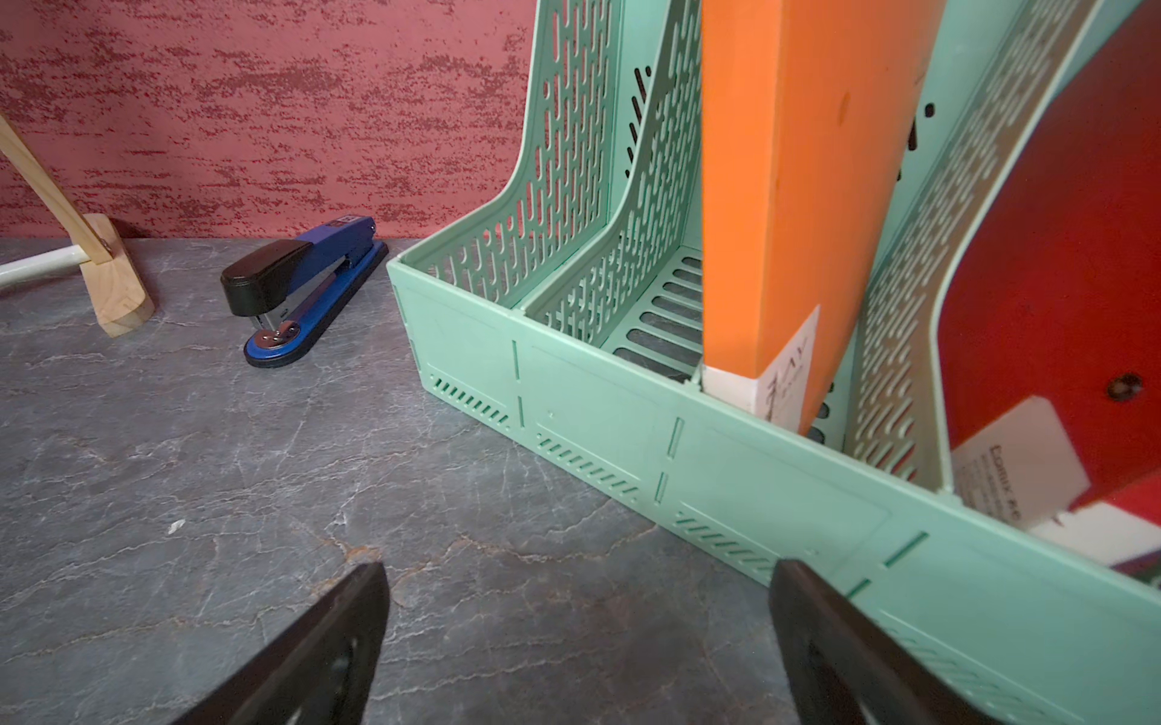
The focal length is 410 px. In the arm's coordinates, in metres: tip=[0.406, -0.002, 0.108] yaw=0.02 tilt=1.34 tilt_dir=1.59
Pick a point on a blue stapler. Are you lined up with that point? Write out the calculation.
Blue stapler: pixel (292, 283)
Where the gripper would land, going straight down: (576, 703)
Offset right in the picture ≈ -0.198 m
Offset up in the picture ≈ 0.206 m
Picture right, in the arm's axes = (cos(yaw), sin(yaw)) = (cos(0.02), sin(0.02)) = (1.000, 0.020)
Picture up, in the arm's axes = (-sin(yaw), cos(yaw)) = (-0.020, 1.000)
Move = offset right × picture right + offset up × picture up = -0.198 × (1.000, 0.020) + 0.206 × (-0.020, 1.000) = (-0.202, 0.202) m
New position = tip + move = (0.406, -0.002) + (-0.202, 0.202) = (0.204, 0.200) m
Distance to move = √((-0.202)² + 0.202²) = 0.286 m
Lined up (within 0.02 m)? 0.286 ≥ 0.02, so no
